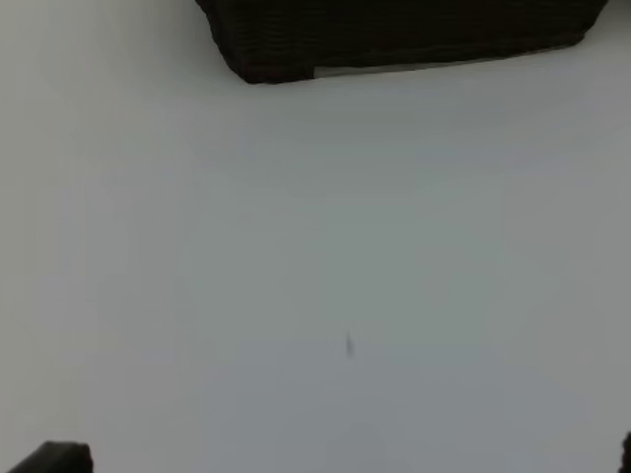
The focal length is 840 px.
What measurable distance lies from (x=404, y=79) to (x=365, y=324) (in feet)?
0.615

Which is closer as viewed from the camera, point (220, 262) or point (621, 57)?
point (220, 262)

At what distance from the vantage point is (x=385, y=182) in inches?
19.19

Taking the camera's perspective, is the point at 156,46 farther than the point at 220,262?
Yes

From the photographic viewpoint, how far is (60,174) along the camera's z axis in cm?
48.9

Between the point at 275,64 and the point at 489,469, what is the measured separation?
10.79 inches

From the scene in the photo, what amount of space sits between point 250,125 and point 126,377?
0.592ft

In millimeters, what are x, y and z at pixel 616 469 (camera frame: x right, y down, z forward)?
(136, 106, 380)

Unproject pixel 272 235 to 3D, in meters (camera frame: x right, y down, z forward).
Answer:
(-0.024, 0.000, 0.463)

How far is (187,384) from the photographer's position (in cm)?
40.5

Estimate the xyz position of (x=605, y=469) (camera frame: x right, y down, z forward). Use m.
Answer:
(0.131, 0.105, 0.380)

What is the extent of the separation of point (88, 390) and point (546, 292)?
0.773ft

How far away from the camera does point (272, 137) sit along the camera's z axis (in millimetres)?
510

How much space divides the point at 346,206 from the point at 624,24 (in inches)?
9.92

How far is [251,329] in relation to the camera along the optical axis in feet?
1.395

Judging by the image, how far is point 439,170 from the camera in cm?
49.4

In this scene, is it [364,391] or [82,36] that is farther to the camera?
[82,36]

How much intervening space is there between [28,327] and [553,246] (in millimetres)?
277

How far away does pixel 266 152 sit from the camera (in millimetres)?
502

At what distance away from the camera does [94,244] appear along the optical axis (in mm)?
458

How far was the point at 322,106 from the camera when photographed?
0.526 m
